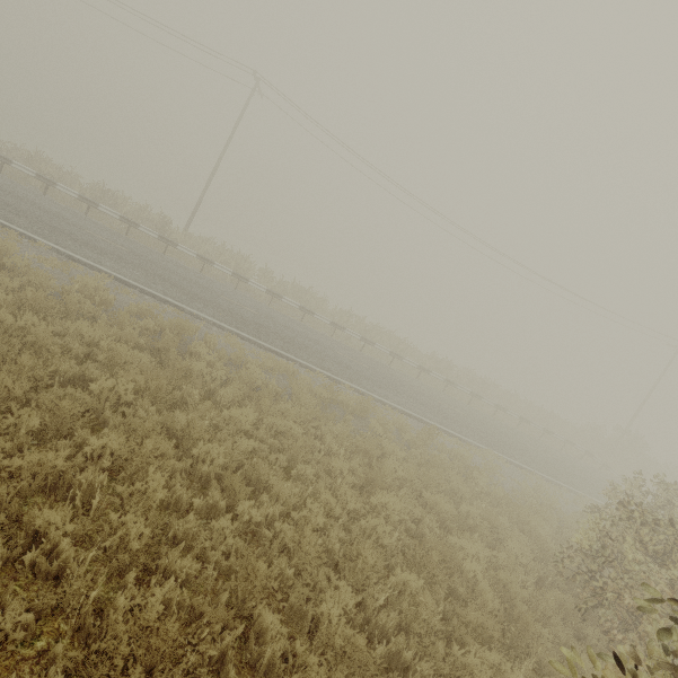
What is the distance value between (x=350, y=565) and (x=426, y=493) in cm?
333

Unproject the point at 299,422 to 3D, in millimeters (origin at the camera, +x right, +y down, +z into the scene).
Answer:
(-966, 2043, 8901)

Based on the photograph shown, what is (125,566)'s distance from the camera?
395cm

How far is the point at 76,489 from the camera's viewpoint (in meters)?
4.37

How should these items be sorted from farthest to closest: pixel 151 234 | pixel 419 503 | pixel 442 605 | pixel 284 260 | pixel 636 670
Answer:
pixel 284 260, pixel 151 234, pixel 419 503, pixel 442 605, pixel 636 670

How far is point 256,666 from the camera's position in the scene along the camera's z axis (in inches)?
149

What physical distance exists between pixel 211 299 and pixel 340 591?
40.2ft

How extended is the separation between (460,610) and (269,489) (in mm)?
3333

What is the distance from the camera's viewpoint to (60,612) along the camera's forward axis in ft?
11.1

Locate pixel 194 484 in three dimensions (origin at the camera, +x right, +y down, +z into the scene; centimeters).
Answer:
(-218, 220, 552)

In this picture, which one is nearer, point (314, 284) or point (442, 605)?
point (442, 605)

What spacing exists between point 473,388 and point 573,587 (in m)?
21.8

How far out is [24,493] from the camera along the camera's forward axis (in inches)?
164

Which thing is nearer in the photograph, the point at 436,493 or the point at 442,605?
the point at 442,605

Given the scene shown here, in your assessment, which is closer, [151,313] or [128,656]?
[128,656]

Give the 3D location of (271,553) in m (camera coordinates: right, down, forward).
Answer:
(-0.89, 2.81, 4.81)

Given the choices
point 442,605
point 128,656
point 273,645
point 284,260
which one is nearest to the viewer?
point 128,656

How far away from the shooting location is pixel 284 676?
12.1ft

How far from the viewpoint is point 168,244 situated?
18680mm

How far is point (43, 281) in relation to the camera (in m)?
8.49
